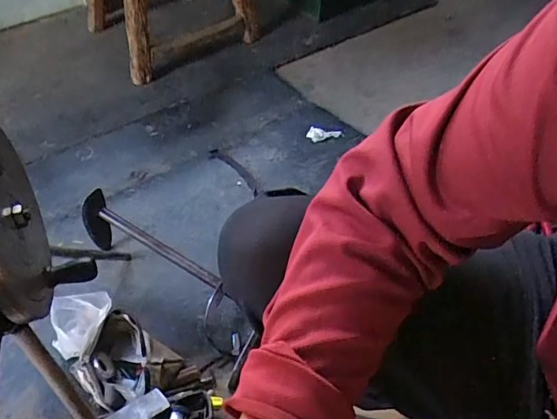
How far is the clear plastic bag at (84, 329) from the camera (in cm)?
76.2
